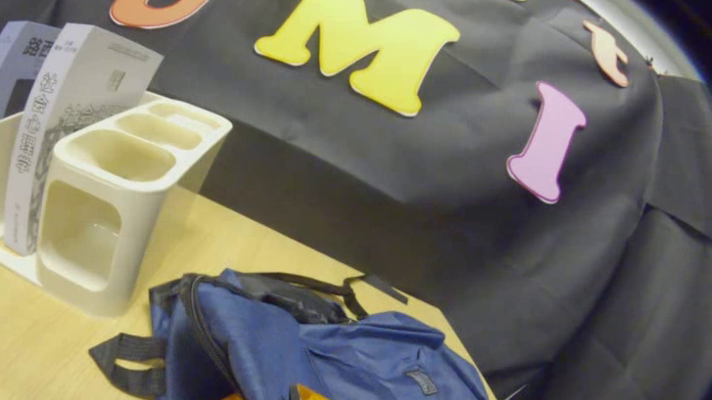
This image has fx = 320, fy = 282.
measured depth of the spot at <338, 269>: 648 millimetres
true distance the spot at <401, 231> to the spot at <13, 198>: 653 millimetres
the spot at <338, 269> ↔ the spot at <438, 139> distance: 371 millimetres
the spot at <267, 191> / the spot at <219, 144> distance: 277 millimetres
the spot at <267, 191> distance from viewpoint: 644 millimetres
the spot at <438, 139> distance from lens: 647 millimetres
